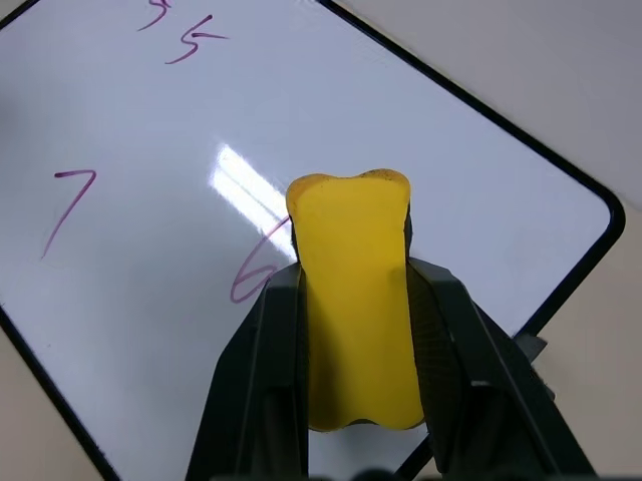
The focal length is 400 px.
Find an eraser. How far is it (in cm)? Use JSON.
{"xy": [356, 302], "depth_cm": 9.4}
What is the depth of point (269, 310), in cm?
7.5
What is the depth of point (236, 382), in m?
0.064
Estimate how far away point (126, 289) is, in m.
0.158
